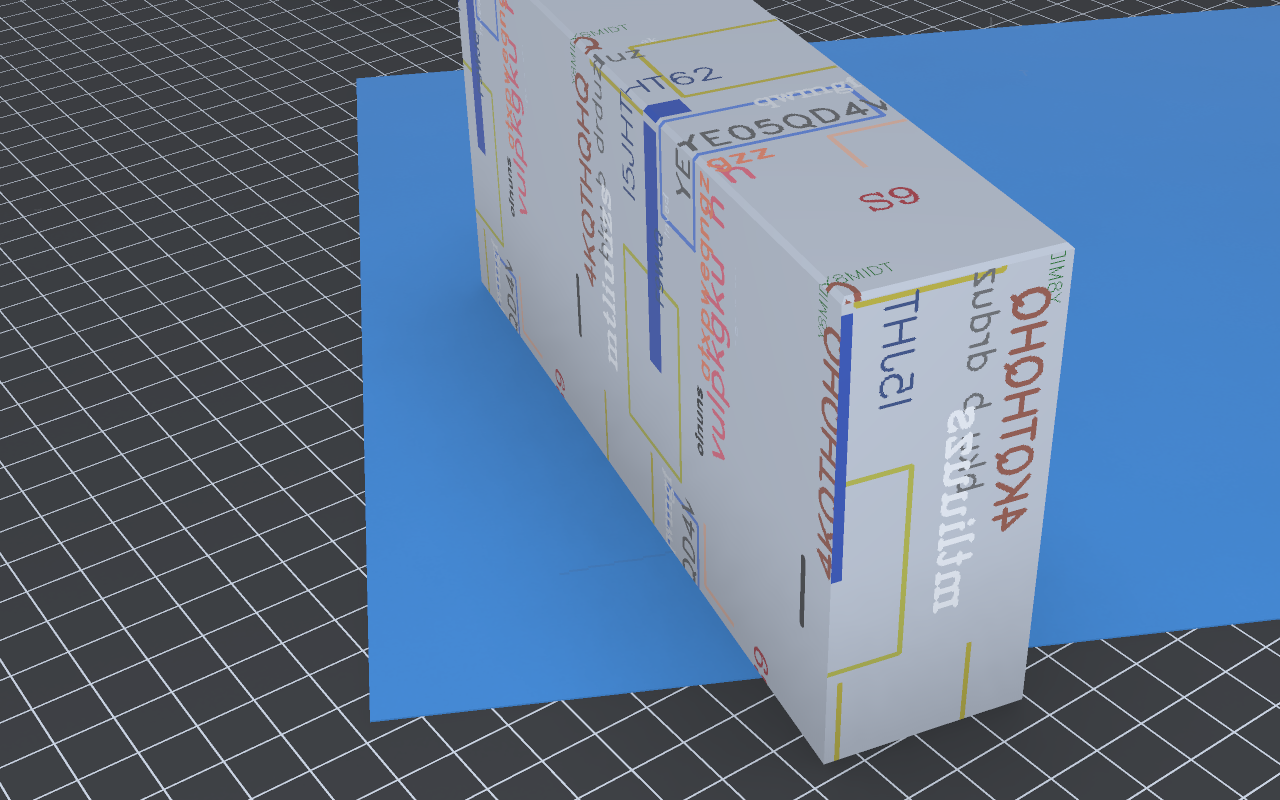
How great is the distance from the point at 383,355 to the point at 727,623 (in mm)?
116

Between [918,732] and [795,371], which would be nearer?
[795,371]

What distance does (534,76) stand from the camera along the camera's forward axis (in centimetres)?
34.6

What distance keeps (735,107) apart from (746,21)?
0.118 feet

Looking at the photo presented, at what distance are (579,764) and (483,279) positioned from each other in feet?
0.504

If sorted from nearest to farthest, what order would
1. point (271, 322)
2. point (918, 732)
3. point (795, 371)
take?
point (795, 371), point (918, 732), point (271, 322)

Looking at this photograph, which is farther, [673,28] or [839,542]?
[673,28]

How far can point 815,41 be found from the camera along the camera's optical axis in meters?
0.534

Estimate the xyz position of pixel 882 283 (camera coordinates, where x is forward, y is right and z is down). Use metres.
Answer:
(0.247, 0.032, -0.016)

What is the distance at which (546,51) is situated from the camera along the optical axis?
33.6 cm

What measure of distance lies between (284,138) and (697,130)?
0.746 ft

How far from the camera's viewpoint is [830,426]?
25.6 centimetres

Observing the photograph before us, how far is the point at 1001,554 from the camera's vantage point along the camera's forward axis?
28.1cm

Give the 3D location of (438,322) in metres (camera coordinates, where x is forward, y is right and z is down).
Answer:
(0.407, -0.044, -0.017)

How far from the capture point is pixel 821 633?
278 millimetres

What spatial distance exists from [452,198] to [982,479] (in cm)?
21.8

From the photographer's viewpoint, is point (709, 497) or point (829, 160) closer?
point (829, 160)

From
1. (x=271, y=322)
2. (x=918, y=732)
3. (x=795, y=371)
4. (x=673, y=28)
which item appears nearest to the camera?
(x=795, y=371)

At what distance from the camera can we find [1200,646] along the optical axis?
0.312 m

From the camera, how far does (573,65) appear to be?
32.3cm

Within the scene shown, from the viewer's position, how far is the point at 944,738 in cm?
29.5

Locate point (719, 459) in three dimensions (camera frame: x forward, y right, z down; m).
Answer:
(0.301, 0.013, 0.010)

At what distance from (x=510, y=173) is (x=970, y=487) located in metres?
0.142
